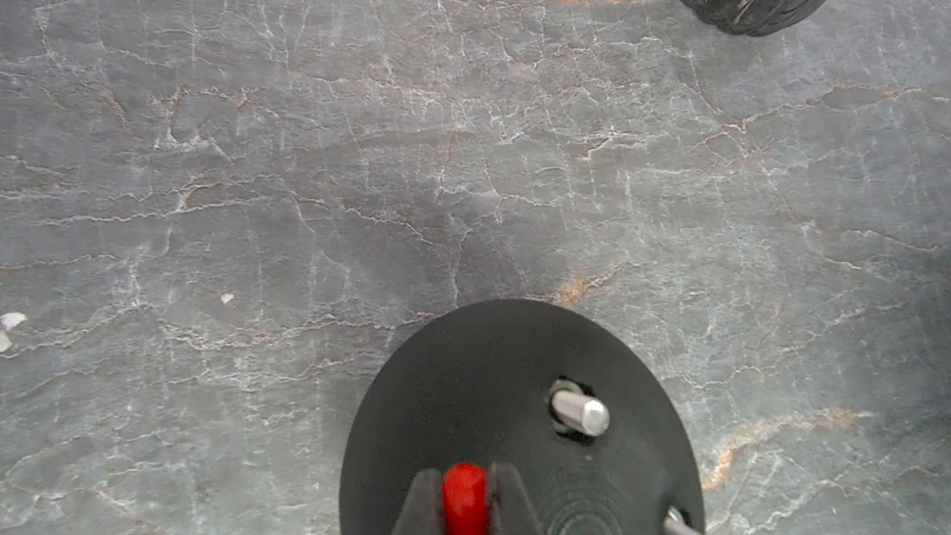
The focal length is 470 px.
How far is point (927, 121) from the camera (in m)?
0.32
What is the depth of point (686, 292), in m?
0.26
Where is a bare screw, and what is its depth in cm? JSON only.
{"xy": [576, 407], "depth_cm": 12.0}
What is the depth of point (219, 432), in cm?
20.5
